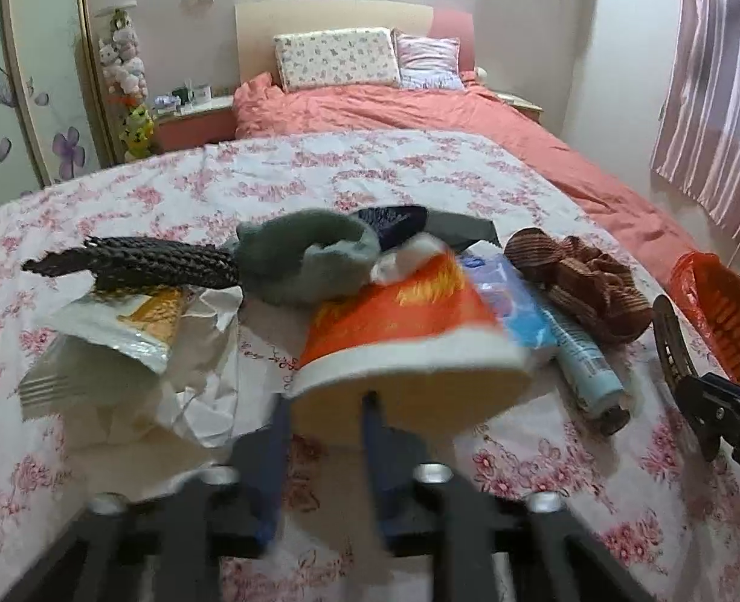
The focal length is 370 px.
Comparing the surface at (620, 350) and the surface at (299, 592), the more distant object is the surface at (620, 350).
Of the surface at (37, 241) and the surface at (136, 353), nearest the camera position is the surface at (136, 353).
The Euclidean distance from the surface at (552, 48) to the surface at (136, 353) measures 327.3 cm.
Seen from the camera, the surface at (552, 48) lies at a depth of 216.3 cm.
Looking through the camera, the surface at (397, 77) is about 181.9 cm away.
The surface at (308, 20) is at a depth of 162.6 cm.
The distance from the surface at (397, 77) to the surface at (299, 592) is 219.9 cm.
